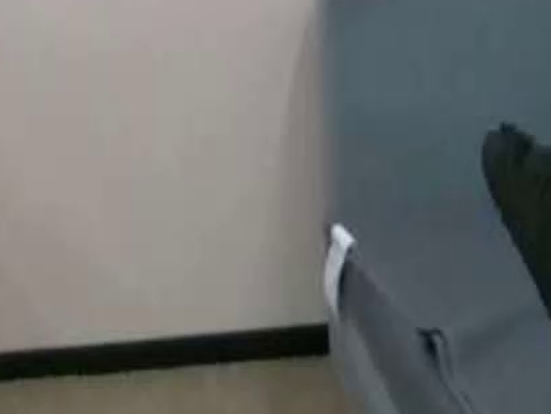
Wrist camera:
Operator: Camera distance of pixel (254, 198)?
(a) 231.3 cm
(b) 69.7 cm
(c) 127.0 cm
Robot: c
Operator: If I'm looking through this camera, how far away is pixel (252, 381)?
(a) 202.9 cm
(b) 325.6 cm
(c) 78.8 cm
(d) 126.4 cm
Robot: d
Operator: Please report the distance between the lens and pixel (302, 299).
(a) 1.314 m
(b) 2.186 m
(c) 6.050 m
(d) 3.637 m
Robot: a
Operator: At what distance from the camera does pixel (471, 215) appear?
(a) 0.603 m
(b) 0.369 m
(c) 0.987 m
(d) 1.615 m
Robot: c
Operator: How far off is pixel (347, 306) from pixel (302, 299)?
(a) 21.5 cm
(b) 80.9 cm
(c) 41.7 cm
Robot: c
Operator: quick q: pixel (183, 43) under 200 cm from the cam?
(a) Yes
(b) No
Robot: a
